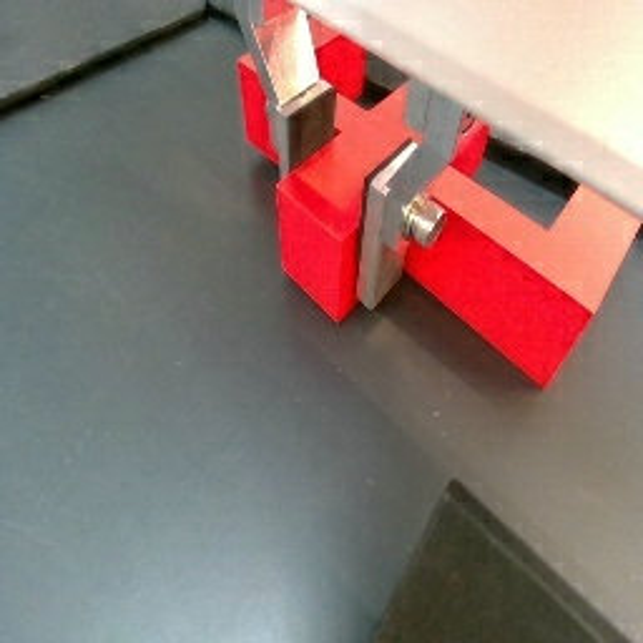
[INFO] viewer distance to the spot at column 410, row 242: 0.147 m
[INFO] the spot at column 114, row 114 depth: 0.224 m
[INFO] distance camera to the spot at column 280, row 573: 0.102 m
[INFO] depth reading for the spot at column 229, row 594: 0.100 m
[INFO] distance from camera to the spot at column 149, row 528: 0.108 m
